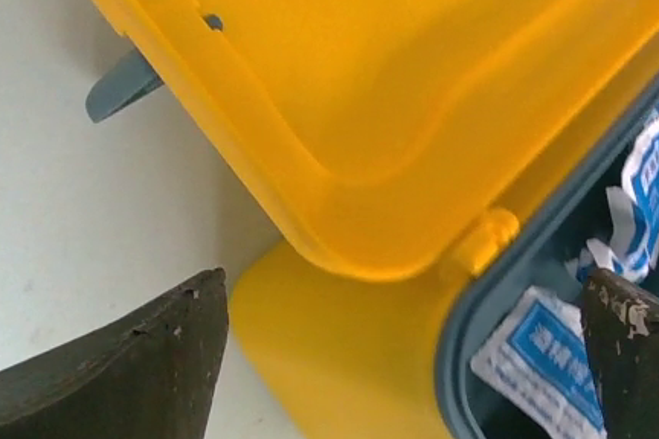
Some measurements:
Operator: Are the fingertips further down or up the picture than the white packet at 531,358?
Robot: Up
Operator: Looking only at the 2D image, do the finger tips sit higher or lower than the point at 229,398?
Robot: Higher
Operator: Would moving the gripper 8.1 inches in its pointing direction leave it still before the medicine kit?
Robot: No
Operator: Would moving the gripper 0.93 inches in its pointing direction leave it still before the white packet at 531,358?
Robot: No
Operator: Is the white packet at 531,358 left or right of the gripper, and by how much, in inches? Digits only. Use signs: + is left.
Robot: -1.5
